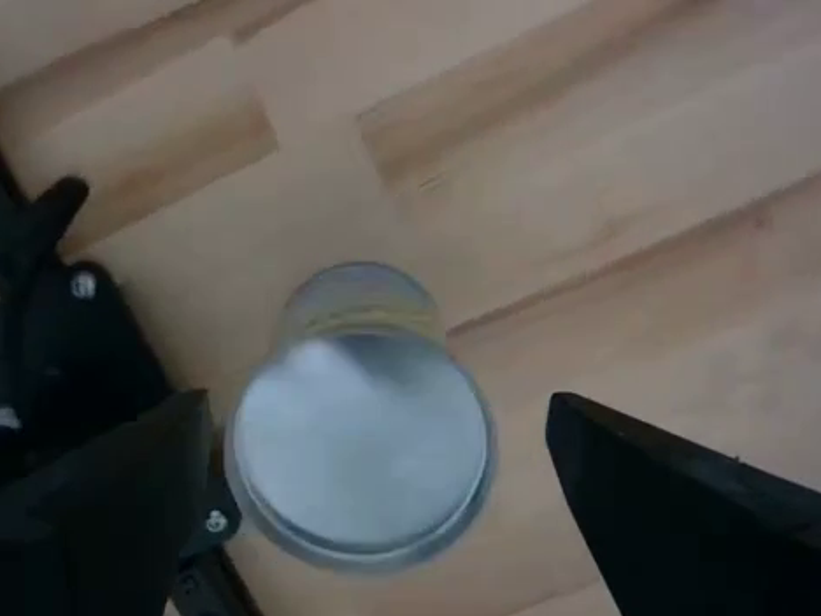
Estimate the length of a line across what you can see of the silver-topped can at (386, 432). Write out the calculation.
Actual span ≈ 6.4 cm
Opposite edges: (258, 369), (490, 483)
Apparent span = √((490 − 258)² + (483 − 369)²) = 258 px
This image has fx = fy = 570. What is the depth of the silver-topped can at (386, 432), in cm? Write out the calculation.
Distance from the camera = focal length × actual span / apparent span = 570 × 6.4 / 258 = 14.1 cm
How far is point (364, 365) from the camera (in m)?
0.14
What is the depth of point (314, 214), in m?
0.23
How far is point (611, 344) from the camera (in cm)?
23.3
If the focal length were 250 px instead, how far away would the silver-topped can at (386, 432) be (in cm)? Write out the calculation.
Distance from the camera = focal length × actual span / apparent span = 250 × 6.4 / 258 = 6.2 cm
